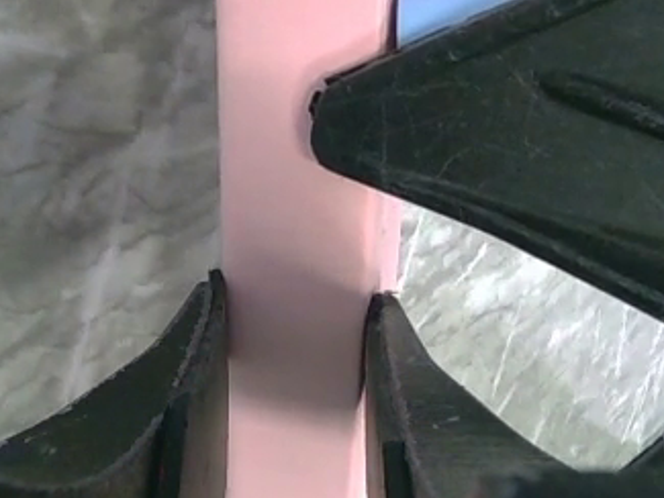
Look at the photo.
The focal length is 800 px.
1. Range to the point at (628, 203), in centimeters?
It's 11.1 centimeters away.
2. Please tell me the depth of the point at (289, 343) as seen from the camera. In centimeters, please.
Looks like 14.2 centimeters.
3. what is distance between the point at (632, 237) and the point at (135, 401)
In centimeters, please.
About 7.0 centimeters.
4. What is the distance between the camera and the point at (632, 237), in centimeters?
It's roughly 11.2 centimeters from the lens.
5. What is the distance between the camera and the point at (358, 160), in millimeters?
Somewhere near 119 millimeters.
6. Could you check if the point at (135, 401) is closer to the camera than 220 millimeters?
Yes.
